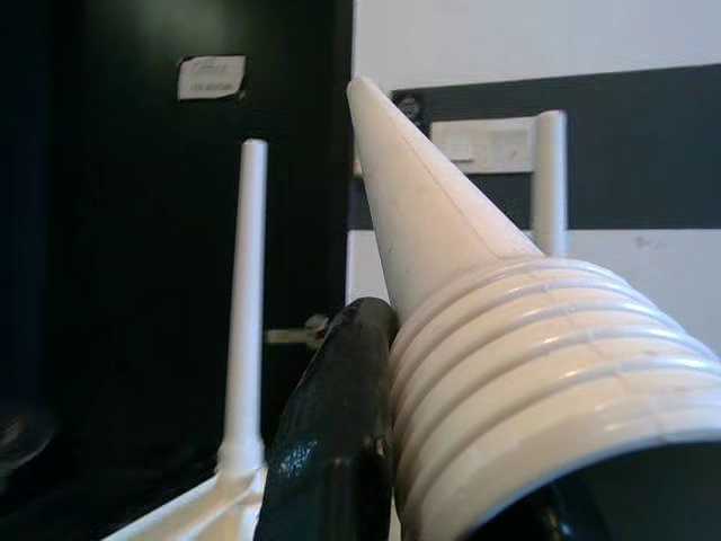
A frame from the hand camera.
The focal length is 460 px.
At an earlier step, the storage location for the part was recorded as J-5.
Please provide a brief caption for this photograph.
White ribbed object beside upright rods

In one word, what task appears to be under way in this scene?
Grasping

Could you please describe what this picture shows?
A white object with a ribbed, open end and a tapering point is seen close up beside a glossy black shape, with upright white rods and a dark door behind them.

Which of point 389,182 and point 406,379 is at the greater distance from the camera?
Point 389,182

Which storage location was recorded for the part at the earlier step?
Location J-5

